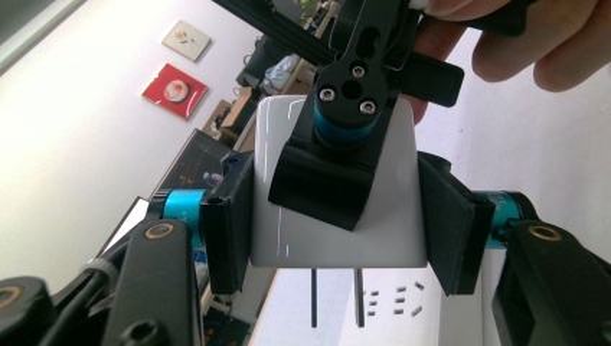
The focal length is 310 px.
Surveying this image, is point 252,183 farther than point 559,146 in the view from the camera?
No

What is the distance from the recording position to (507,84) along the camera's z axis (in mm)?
238

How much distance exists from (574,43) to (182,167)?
1.897m

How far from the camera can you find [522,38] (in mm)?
110

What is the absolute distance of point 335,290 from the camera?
1.024 feet

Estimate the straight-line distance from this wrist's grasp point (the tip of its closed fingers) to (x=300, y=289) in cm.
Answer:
30.5

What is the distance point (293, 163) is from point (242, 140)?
2.855 meters

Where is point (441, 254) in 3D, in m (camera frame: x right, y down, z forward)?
(0.035, 0.021, 0.081)

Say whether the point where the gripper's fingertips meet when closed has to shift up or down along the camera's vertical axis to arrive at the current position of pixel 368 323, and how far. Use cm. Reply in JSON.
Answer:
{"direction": "down", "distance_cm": 8.6}

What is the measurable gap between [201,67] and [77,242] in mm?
2088

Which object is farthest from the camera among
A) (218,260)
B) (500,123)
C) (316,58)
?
(316,58)

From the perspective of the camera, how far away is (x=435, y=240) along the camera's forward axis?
0.084 metres

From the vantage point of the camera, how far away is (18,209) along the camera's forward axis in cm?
262.2

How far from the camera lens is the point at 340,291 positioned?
302 mm

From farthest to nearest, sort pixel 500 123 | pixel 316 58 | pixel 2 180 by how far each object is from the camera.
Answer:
pixel 2 180 > pixel 316 58 > pixel 500 123

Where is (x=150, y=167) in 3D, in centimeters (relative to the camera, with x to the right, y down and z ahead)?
(-151.4, -4.9, 303.8)

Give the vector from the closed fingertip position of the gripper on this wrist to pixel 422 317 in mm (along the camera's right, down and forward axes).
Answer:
(50, 67, 45)

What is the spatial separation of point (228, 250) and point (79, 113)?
3.591 meters

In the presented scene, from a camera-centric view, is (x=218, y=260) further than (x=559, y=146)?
No

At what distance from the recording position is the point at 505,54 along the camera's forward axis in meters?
0.116

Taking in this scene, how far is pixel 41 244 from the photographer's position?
2.631m

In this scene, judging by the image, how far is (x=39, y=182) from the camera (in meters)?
2.707

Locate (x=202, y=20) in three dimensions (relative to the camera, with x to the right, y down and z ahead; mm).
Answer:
(-1170, -1719, 3517)

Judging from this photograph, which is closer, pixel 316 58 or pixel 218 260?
pixel 218 260

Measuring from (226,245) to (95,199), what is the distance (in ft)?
10.988

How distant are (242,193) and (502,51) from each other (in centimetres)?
11.0

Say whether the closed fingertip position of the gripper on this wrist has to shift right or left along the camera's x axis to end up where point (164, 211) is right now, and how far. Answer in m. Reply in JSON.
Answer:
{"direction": "left", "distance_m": 0.045}
